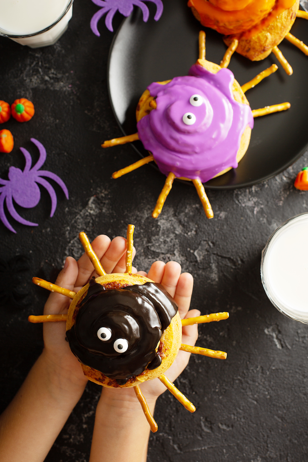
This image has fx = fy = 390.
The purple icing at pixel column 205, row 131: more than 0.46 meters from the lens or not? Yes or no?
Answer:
No
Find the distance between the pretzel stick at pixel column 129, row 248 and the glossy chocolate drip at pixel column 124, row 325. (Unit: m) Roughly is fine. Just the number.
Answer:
0.07
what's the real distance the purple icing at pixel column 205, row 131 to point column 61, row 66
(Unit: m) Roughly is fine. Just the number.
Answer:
0.19
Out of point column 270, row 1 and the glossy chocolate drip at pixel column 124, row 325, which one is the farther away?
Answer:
point column 270, row 1
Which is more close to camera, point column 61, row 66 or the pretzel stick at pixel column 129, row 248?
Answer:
pretzel stick at pixel column 129, row 248
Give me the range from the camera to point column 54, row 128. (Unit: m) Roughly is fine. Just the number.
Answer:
0.43
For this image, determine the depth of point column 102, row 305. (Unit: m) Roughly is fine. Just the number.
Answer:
0.29
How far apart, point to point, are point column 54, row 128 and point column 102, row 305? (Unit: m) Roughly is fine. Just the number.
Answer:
0.23
